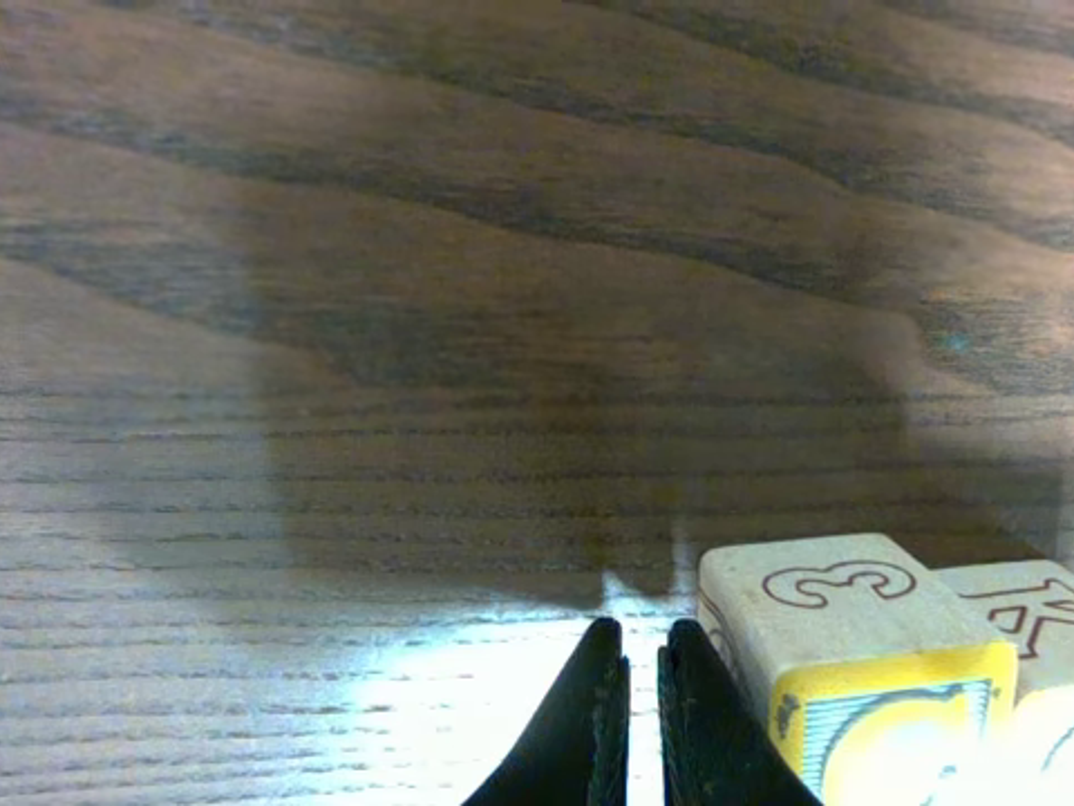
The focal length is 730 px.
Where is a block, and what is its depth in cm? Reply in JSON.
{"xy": [873, 668], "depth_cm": 7.7}
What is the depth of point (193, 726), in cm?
9.8
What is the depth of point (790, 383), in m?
0.10
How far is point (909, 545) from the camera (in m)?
0.11
